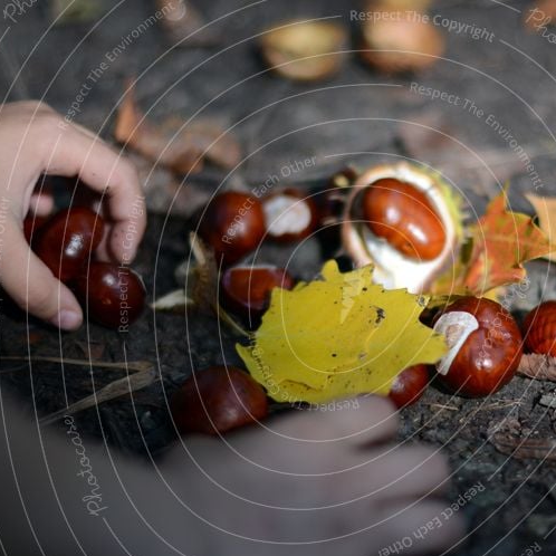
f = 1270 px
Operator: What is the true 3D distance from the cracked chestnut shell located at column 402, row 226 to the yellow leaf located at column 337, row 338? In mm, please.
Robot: Just about 47mm.
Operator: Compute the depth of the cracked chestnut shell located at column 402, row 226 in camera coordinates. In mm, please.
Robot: 429mm or so.
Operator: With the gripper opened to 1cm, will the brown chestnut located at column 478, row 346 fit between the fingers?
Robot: No.
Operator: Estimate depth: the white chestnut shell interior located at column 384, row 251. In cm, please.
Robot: That's 43.5cm.
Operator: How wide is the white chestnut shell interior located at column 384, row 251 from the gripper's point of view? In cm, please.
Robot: Looks like 3.9cm.
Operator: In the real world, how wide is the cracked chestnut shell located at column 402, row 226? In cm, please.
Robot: Best guess: 4.5cm.
